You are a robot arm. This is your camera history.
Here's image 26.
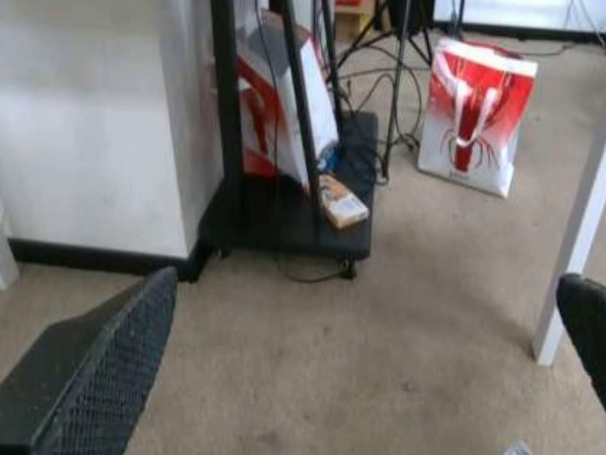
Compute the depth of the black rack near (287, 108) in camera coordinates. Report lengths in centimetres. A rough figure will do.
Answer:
107 cm
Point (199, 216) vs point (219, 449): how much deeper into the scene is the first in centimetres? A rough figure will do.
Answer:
36 cm
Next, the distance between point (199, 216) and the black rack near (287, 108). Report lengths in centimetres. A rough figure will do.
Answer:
29 cm
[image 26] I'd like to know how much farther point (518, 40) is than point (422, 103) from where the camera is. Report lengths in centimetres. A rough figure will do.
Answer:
77 cm
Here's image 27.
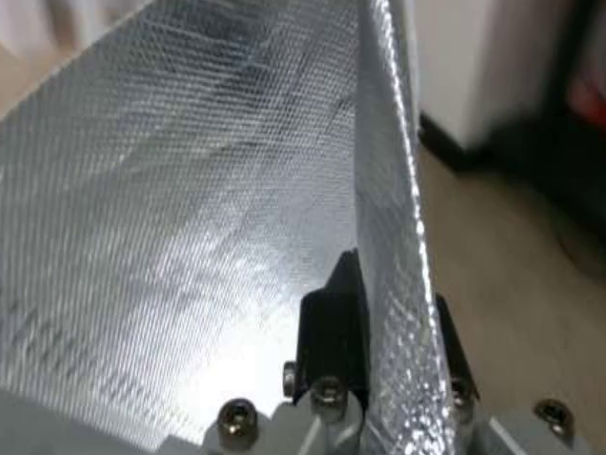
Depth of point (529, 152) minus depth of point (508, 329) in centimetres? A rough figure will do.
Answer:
19 cm
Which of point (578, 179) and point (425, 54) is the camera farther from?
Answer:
point (425, 54)
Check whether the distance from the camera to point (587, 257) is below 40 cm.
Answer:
no
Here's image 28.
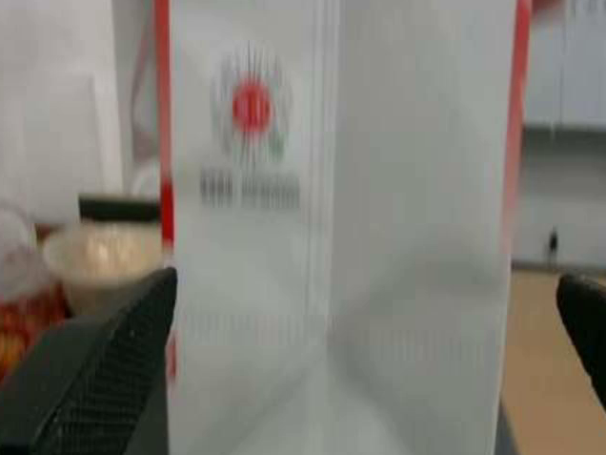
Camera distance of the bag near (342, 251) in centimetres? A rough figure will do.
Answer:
25 cm
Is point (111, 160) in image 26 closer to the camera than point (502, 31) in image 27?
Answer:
no
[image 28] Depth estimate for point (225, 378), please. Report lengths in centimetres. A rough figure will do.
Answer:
27 cm
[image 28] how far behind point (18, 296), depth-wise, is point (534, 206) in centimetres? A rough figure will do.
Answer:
215 cm
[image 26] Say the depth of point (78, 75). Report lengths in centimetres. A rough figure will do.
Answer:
95 cm
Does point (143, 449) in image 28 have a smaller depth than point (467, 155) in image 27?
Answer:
yes
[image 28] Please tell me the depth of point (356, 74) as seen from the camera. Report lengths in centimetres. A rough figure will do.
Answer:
24 cm
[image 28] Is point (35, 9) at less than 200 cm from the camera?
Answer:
yes
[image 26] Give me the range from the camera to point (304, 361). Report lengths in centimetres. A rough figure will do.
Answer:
94 cm
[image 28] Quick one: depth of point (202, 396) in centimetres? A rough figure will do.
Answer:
27 cm
